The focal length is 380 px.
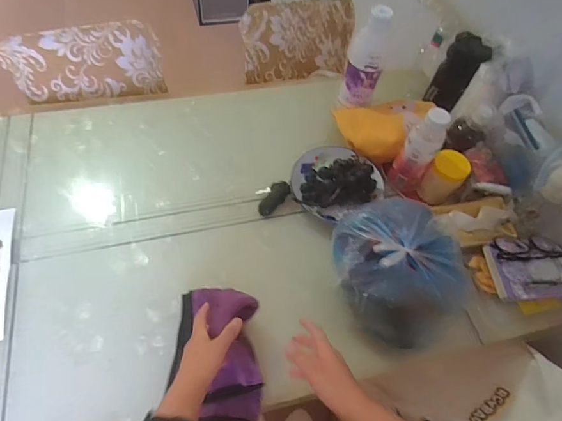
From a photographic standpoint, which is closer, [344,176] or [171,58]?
[344,176]

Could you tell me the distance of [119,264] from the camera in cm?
67.9

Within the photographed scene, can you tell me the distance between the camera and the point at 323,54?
1.128m

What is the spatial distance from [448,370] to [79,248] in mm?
761

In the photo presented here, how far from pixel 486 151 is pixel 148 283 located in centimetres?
71.5

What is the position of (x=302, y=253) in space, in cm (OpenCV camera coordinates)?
(4.2, 8.4, 72.4)

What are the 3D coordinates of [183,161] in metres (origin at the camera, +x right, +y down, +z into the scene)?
(-0.215, -0.108, 0.826)

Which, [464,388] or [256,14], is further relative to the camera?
[256,14]

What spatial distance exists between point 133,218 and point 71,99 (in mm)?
457

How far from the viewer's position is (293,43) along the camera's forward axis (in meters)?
1.069

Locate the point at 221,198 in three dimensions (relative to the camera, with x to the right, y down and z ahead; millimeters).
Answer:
(-124, -25, 782)

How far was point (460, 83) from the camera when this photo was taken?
0.836 metres

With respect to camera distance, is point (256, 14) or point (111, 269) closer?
point (111, 269)

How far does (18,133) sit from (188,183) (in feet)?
1.313

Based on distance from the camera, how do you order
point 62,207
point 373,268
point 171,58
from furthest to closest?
point 171,58 → point 62,207 → point 373,268

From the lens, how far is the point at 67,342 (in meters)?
0.604

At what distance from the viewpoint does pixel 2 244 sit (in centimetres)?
68.1

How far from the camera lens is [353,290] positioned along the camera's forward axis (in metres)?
0.586

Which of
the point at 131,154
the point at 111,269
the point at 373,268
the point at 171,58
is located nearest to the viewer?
the point at 373,268

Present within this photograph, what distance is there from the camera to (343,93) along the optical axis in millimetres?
902

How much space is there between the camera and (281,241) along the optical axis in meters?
0.734

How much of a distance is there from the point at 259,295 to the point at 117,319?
9.67 inches

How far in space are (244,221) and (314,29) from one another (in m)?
0.645
